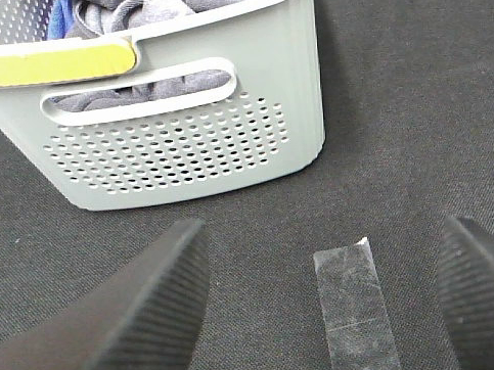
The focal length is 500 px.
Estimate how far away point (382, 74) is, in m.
0.511
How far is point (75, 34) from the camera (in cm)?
43.9
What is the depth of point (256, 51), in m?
0.322
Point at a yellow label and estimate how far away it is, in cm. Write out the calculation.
Location: (62, 62)
Opposite edges: (64, 50), (67, 82)
Size in pixels = √((67 - 64)² + (82 - 50)²) = 32 px
True size ≈ 2.0 cm
Depth = focal length · true size / size in pixels = 500 · 2.0 / 32 = 31.2 cm
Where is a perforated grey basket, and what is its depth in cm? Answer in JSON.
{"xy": [253, 93], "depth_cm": 34.9}
